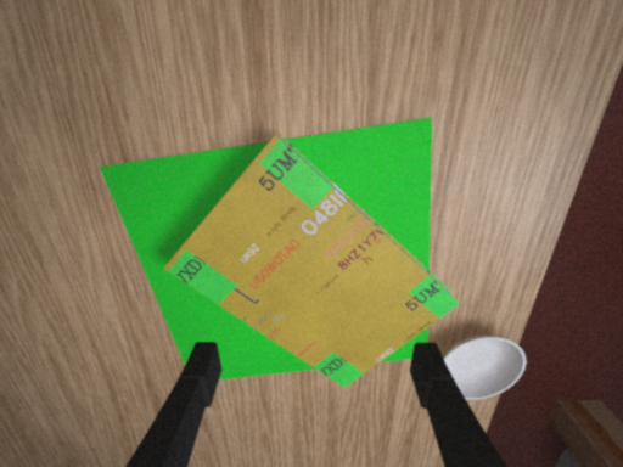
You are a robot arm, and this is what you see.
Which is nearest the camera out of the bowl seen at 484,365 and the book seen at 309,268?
The book
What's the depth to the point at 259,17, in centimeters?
Approx. 21.9 cm
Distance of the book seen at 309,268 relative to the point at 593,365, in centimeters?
Approx. 210.3 cm
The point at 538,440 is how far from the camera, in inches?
Approx. 75.0 in
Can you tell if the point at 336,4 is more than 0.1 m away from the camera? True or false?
True
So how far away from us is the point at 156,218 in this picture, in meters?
Approx. 0.280 m
